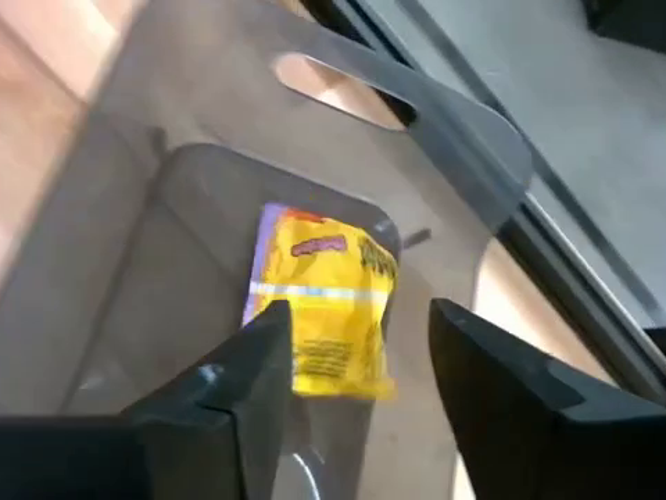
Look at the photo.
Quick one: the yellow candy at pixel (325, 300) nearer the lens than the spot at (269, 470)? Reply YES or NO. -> NO
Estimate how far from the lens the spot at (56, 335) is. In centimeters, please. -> 16.8 centimeters
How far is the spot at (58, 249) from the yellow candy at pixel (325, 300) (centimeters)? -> 10.7 centimeters
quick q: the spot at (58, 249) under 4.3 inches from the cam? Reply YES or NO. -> NO
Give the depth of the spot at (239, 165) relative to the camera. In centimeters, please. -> 21.2 centimeters
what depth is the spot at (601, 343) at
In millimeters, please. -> 250 millimeters
